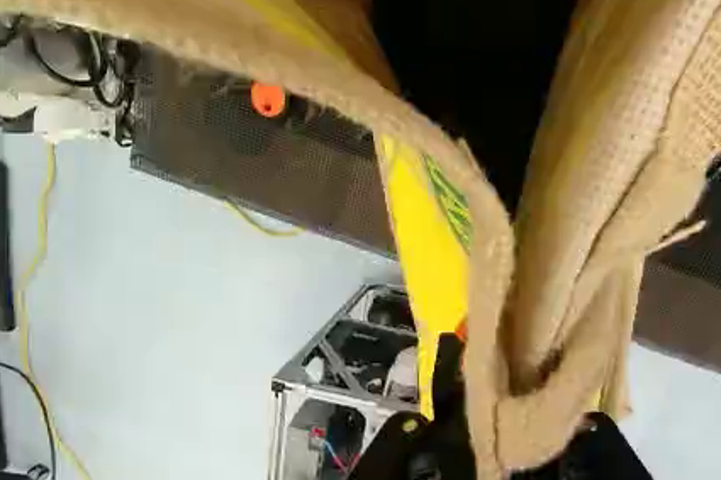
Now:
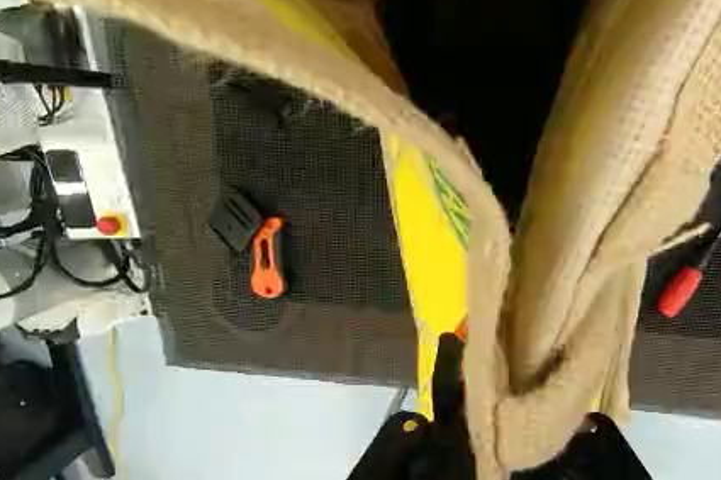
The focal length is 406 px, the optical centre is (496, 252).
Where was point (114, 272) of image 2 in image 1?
[86, 77]
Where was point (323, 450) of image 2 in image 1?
[249, 353]
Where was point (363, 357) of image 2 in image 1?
[345, 208]
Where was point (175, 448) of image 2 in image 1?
[88, 315]
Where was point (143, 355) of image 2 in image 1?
[79, 206]
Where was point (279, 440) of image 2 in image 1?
[205, 332]
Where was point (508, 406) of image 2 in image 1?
moved
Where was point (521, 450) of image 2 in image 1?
moved
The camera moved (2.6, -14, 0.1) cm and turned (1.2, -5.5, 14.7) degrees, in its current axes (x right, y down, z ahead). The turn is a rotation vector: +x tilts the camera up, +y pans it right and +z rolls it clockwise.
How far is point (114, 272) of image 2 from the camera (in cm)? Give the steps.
Same point in image 1: (86, 77)
Lens distortion: too large to triangulate
Estimated depth ≈ 70.2 cm
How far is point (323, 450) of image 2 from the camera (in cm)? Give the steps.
Same point in image 1: (249, 353)
Lens distortion: small
Without the rotation = (249, 353) rotated by (-1.2, 5.5, -14.7) degrees = (330, 409)
Shift in y = 409 - 450 = -41 px
Pixels from centre = 409 - 252 = 157 px
Depth = (focal length × move down - pixels from centre × move ahead) / shift = (406 × (-14) - 157 × 0.1) / (-41) = (-5684 - 15.7) / (-41) = -5699.7 / (-41) = 139.0 cm
